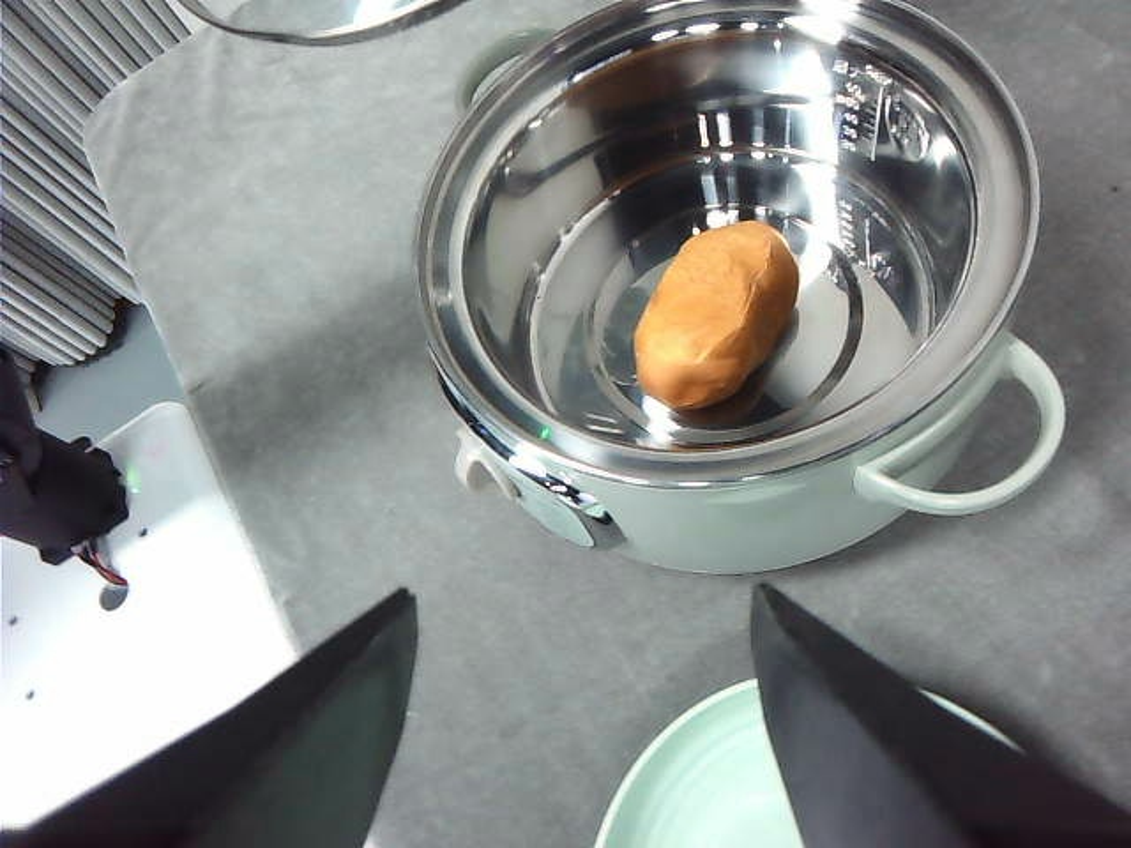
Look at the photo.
Longest visible extent of the potato at <720, 308>? (Unit: millimeters) Number only. 88
Hey, how wide's the potato at <720, 308>? (Unit: millimeters) Number only. 57
